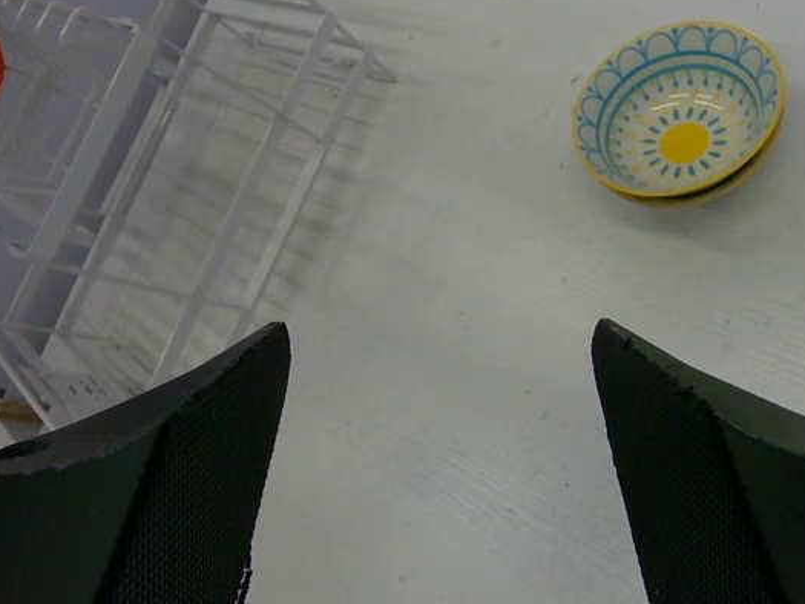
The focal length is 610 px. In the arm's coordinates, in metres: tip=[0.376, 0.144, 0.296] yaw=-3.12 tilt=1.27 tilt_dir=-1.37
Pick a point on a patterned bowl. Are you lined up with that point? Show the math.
Patterned bowl: at (686, 101)
Where the gripper would land if lowered straight down: (670, 406)
Error right in the picture: about 0.039 m
Error up in the picture: about 0.197 m
Picture right, in the arm's axes = (cos(yaw), sin(yaw)) = (cos(-3.12), sin(-3.12)) = (-1.000, -0.022)
Picture up, in the arm's axes = (-sin(yaw), cos(yaw)) = (0.022, -1.000)
Move = error right * picture right + error up * picture up = 0.039 * (-1.000, -0.022) + 0.197 * (0.022, -1.000) = (-0.035, -0.198) m
New position = tip + move = (0.376, 0.144) + (-0.035, -0.198) = (0.341, -0.054) m
Distance to move = sqrt((-0.035)^2 + (-0.198)^2) = 0.201 m
Lined up (within 0.02 m)? 0.201 >= 0.02, so no
